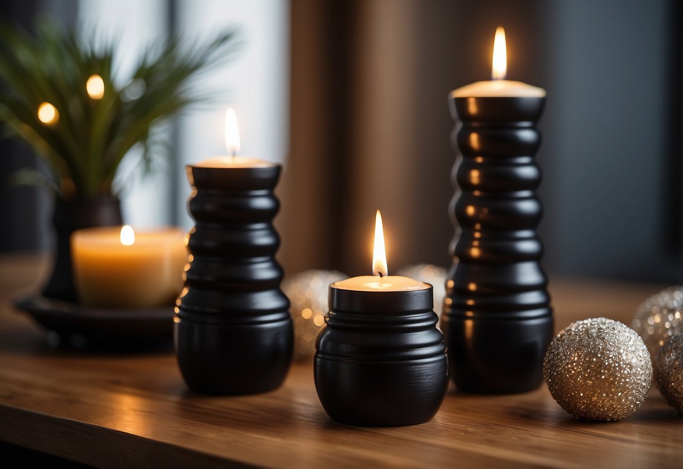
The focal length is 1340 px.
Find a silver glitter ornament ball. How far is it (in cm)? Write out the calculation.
Location: (597, 369)
Edge pixels: (545, 353), (648, 387)
Size in the image = sqrt((648 - 545)^2 + (387 - 353)^2) = 108 px
Actual size: about 7.1 cm
Distance = focal length * actual size / size in the image = 1340 * 7.1 / 108 = 88.1 cm
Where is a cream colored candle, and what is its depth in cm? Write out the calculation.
Location: (128, 267)
Edge pixels: (74, 267), (184, 264)
Size in the image = sqrt((184 - 74)^2 + (267 - 264)^2) = 110 px
Actual size: about 9.4 cm
Distance = focal length * actual size / size in the image = 1340 * 9.4 / 110 = 114.5 cm
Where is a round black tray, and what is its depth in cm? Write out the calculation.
Location: (99, 323)
Edge pixels: (14, 305), (172, 334)
Size in the image = sqrt((172 - 14)^2 + (334 - 305)^2) = 161 px
Actual size: about 13.3 cm
Distance = focal length * actual size / size in the image = 1340 * 13.3 / 161 = 110.7 cm
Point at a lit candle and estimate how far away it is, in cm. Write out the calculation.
Location: (496, 238)
Edge pixels: (496, 392), (499, 28)
Size in the image = sqrt((499 - 496)^2 + (392 - 28)^2) = 364 px
Actual size: about 26.3 cm
Distance = focal length * actual size / size in the image = 1340 * 26.3 / 364 = 96.8 cm
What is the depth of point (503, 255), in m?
0.97
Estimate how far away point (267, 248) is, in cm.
98.0
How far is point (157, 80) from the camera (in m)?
1.23
